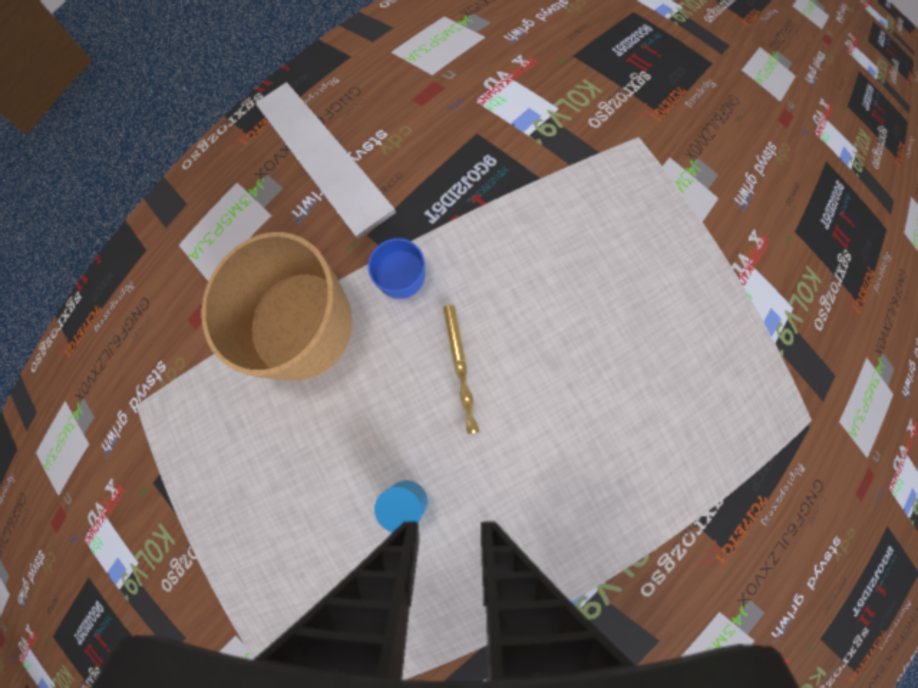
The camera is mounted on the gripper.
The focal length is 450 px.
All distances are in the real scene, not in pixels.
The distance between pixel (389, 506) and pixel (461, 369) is 94 mm.
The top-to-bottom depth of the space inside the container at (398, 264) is 15 mm.
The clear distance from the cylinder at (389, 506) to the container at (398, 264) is 115 mm.
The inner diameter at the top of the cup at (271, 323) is 78 mm.
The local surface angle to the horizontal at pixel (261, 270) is 85 deg.
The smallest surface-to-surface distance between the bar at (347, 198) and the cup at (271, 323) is 33 mm.
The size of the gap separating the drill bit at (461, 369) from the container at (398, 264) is 20 mm.
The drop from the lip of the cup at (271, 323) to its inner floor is 55 mm.
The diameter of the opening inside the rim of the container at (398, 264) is 34 mm.
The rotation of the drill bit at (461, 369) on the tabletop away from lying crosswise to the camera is 79 deg.
